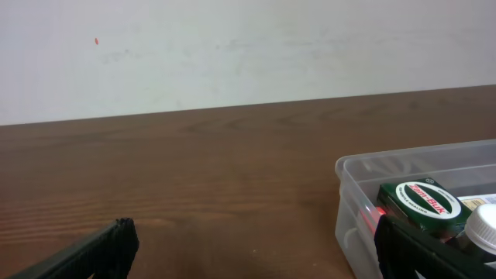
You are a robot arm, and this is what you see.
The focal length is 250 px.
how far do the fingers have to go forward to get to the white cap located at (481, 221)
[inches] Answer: 2.1 in or so.
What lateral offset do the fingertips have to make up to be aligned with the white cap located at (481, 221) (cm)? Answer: Looks like 15.1 cm right.
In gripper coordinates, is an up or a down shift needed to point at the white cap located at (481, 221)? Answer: Move the gripper down.
